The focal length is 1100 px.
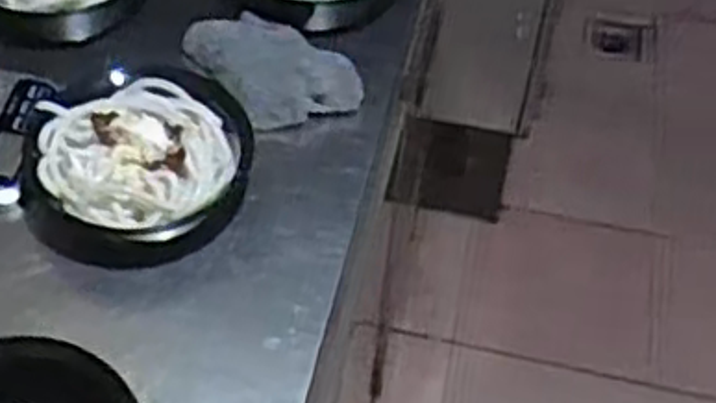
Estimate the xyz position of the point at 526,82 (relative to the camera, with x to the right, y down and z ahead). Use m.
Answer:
(0.240, -0.171, 1.591)

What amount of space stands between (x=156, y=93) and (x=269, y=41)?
0.546 ft

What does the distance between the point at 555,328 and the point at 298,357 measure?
1268 millimetres

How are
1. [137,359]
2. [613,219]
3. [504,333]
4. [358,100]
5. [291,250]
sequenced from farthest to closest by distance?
[613,219]
[504,333]
[358,100]
[291,250]
[137,359]

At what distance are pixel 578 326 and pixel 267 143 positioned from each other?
1210mm

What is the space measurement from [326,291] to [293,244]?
0.052 m

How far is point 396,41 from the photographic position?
115.7 cm

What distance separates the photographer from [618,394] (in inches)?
74.36

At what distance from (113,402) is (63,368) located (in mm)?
40

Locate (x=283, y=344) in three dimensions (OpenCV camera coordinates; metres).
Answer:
(-0.054, 0.103, 0.802)

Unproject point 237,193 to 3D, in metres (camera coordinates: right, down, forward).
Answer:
(-0.095, -0.007, 0.869)

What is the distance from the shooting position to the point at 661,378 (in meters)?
1.873

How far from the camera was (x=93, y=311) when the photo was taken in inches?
31.73

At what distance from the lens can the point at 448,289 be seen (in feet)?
6.406

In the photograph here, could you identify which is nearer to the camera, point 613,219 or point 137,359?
point 137,359

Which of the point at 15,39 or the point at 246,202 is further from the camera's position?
the point at 15,39

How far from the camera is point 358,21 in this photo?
3.571 feet

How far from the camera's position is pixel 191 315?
2.652 feet

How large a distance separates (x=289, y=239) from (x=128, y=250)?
0.125 metres

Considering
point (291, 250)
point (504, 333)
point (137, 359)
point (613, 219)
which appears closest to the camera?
point (137, 359)

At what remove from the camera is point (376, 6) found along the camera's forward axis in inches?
42.88

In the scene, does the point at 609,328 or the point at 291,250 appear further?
the point at 609,328

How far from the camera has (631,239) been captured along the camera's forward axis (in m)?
2.212
